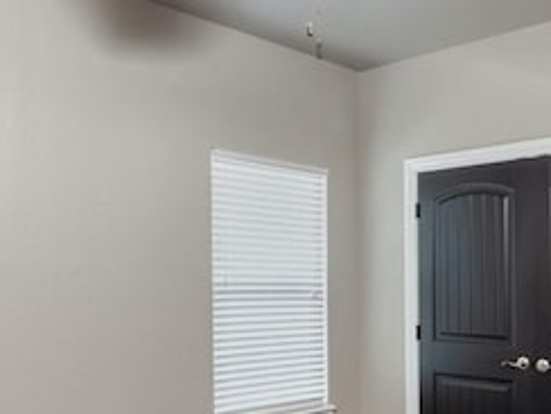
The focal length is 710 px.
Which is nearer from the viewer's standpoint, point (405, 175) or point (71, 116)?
point (71, 116)

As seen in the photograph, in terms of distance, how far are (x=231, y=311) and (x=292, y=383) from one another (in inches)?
25.3

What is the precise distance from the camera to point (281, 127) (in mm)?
4331

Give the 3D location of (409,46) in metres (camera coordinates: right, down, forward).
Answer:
(0.81, -0.93, 4.25)

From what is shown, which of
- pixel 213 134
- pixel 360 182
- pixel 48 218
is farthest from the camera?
pixel 360 182

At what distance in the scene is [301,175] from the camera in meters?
4.44

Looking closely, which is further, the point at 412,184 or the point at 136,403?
the point at 412,184

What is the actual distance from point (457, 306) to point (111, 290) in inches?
77.1

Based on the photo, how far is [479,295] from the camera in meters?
3.97

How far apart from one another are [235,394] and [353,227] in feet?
4.55

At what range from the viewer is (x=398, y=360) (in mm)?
4393

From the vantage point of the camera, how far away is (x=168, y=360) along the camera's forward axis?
365cm

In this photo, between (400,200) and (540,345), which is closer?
(540,345)

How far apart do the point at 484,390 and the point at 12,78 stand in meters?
2.88

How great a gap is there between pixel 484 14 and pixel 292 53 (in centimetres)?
120

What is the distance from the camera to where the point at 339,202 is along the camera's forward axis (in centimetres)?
461

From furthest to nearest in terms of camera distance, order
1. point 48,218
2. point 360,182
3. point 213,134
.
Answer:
point 360,182
point 213,134
point 48,218

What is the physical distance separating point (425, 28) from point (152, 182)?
1694 mm

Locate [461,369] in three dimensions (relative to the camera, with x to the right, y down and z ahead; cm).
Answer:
(110, 96, 402)

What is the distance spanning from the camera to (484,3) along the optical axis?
3603mm

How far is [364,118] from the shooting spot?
15.6 ft

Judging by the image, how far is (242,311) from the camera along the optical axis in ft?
13.2

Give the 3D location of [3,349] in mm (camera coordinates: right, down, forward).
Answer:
(-1154, 621, 3130)
